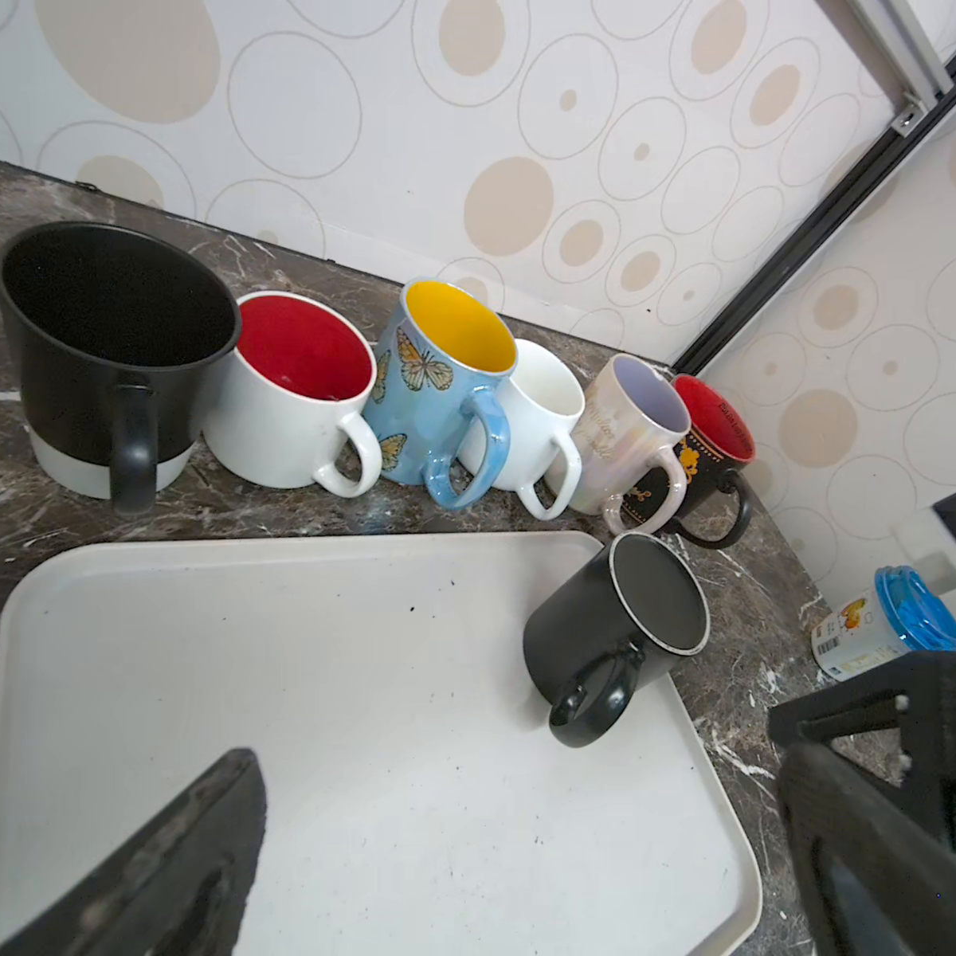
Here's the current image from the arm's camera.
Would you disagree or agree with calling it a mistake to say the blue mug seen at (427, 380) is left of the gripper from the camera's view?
disagree
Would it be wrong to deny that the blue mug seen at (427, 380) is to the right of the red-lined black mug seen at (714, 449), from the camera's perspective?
no
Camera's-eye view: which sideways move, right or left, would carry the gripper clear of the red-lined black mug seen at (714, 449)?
left
